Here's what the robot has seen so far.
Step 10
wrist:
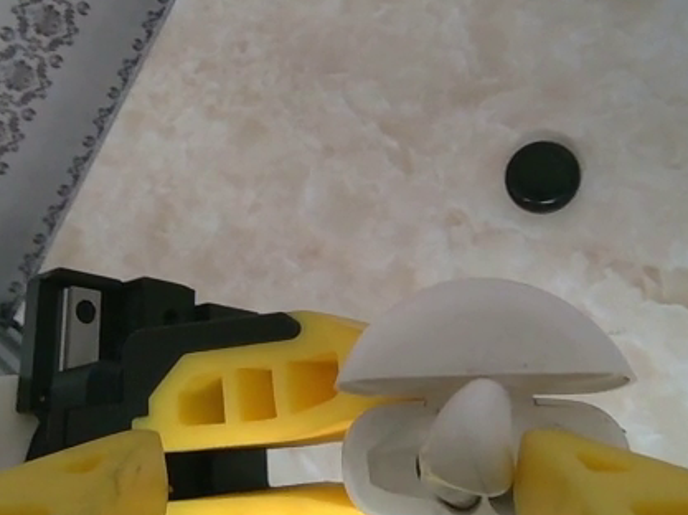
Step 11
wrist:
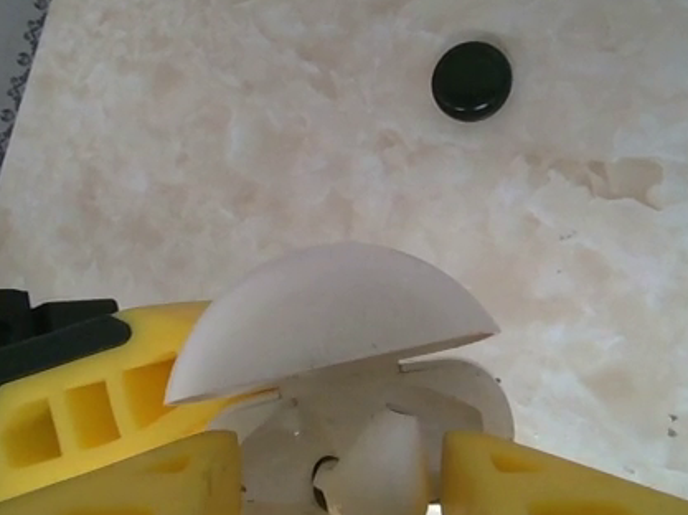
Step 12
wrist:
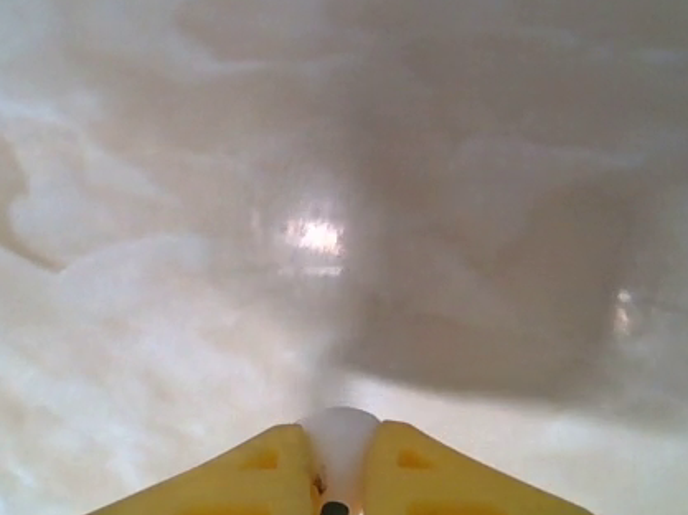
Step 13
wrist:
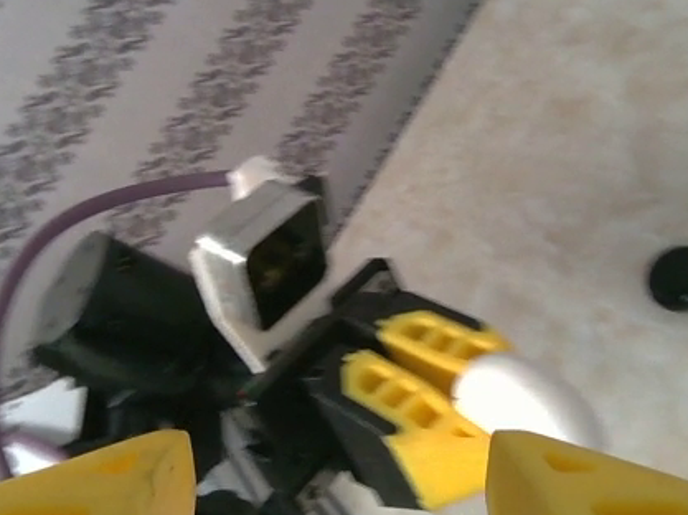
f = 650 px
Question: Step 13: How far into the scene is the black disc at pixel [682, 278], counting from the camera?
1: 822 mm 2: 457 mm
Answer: 2: 457 mm

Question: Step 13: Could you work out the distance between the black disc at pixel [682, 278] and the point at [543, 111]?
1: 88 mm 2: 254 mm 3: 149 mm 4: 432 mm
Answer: 2: 254 mm

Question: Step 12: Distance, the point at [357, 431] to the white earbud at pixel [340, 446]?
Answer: 3 mm

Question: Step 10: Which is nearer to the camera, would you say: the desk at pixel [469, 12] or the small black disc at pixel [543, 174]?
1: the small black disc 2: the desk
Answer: 1: the small black disc

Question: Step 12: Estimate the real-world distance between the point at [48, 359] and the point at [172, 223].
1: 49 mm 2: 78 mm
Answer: 1: 49 mm

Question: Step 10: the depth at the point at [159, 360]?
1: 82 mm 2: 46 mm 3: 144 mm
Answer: 3: 144 mm

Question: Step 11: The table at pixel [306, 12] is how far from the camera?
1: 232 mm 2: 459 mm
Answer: 2: 459 mm

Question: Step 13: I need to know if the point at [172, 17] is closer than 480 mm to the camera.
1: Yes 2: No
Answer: 2: No

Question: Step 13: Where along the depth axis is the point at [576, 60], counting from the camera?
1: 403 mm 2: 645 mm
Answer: 2: 645 mm

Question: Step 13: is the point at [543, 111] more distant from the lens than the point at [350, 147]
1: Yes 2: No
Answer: 2: No

